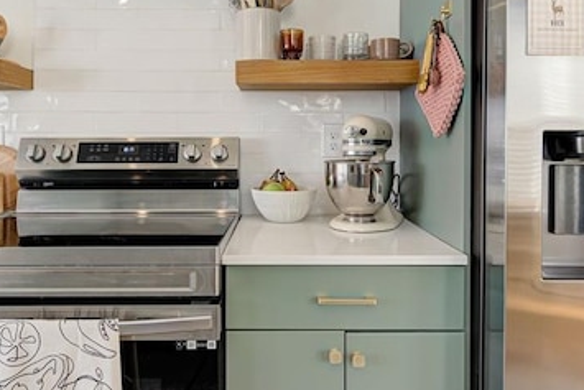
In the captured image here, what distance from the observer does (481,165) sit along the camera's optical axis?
4.49 feet

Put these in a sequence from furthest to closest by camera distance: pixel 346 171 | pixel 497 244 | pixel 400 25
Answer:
pixel 400 25
pixel 346 171
pixel 497 244

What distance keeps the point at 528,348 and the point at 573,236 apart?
295mm

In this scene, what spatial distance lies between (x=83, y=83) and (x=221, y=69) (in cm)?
52

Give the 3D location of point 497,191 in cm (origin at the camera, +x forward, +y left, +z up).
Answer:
(129, -46, 1)

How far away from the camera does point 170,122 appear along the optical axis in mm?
2111

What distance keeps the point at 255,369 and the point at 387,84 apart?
98 cm

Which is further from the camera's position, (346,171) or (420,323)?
(346,171)

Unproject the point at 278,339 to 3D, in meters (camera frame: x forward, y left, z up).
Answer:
(1.45, 0.03, -0.36)

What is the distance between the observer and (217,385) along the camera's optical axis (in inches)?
56.3

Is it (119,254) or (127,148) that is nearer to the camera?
(119,254)

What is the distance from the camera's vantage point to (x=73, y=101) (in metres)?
2.10

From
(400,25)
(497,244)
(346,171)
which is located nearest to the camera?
(497,244)

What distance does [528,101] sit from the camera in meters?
1.24

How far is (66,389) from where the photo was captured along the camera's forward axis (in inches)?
52.2

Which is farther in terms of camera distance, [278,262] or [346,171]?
[346,171]

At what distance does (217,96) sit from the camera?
2111 millimetres

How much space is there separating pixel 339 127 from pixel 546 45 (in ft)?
3.24

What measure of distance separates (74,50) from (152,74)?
0.31 metres

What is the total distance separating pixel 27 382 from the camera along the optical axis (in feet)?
4.32

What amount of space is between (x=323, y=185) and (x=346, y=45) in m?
0.53

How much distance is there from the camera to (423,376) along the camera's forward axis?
1.47 metres

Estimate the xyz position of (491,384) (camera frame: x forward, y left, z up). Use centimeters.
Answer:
(136, -46, -43)
